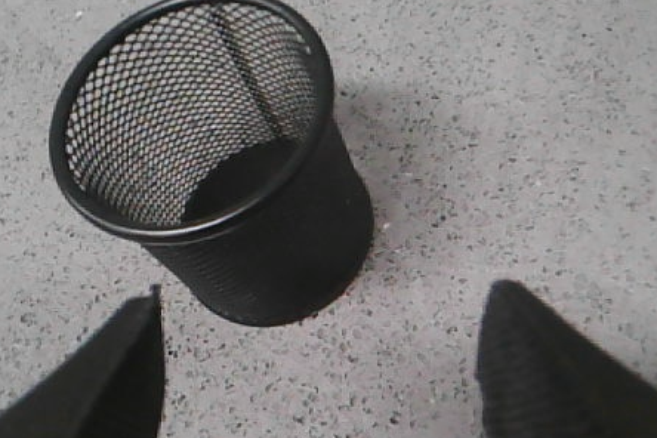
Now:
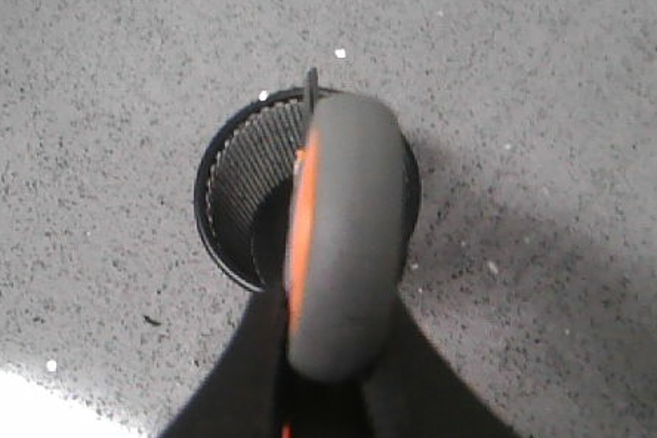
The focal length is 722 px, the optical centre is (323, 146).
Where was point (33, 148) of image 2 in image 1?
out of view
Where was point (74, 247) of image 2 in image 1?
out of view
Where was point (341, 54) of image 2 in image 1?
hidden
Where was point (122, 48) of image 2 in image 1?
[11, 85]
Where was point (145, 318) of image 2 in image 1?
hidden
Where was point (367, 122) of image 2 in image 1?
moved
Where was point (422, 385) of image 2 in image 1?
on the gripper
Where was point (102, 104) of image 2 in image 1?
out of view
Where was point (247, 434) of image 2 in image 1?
on the gripper
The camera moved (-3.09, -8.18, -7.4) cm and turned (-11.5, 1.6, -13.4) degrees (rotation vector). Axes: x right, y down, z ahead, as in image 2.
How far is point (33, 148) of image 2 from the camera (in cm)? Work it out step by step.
Match in image 1: out of view, so can't triangulate
Estimated depth ≈ 40.1 cm
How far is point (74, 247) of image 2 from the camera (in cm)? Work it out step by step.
Match in image 1: out of view, so can't triangulate
Estimated depth ≈ 37.8 cm
